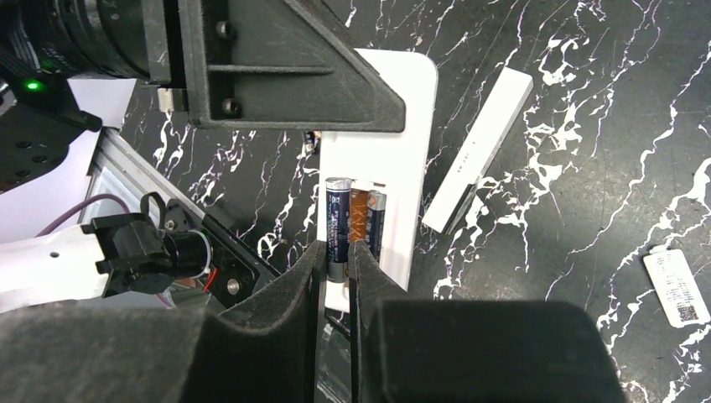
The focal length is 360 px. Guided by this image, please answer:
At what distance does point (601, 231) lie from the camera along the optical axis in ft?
0.96

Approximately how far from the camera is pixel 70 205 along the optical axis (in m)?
0.64

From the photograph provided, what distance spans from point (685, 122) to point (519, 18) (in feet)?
0.52

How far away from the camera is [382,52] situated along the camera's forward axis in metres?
0.15

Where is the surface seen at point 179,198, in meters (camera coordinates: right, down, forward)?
(-0.261, -0.010, 0.537)

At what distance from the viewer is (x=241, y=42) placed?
14.7 centimetres

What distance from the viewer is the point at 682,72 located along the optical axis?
27.3cm

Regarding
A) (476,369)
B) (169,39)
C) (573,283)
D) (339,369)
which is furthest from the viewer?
(339,369)

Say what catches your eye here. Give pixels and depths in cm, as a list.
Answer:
- tabletop (587, 84): 30.1 cm

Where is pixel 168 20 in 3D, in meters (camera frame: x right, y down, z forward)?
(-0.073, -0.072, 0.140)

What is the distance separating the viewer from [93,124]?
218mm

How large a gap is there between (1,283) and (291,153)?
292 mm

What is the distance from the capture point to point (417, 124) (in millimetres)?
151

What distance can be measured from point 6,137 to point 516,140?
353mm

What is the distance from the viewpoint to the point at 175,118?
54.6 centimetres

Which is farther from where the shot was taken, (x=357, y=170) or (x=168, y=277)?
(x=168, y=277)

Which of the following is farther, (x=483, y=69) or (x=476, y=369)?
(x=483, y=69)

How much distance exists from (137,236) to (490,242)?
1.200 feet
